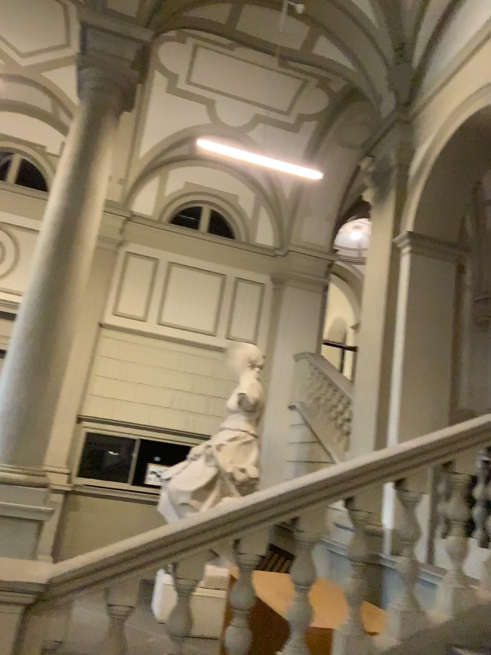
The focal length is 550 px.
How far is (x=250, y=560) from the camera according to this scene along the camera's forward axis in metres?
2.53

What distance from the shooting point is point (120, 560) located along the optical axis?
2.30 metres

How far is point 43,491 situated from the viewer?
14.7ft

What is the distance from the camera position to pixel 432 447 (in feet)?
9.18

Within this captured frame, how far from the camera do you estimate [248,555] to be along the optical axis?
2.51 metres

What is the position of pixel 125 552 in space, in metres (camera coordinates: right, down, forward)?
(-0.51, 0.96, 2.31)

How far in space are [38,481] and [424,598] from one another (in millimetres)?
3150

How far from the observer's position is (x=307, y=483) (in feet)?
8.51

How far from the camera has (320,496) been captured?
2684mm

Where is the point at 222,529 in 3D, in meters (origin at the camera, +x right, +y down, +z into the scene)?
(-0.11, 0.91, 2.45)

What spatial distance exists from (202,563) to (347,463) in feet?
2.73

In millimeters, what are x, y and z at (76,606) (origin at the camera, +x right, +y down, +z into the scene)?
(-702, 1159, 2258)

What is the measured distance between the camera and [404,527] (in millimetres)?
2760

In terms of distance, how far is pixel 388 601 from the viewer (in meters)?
2.69
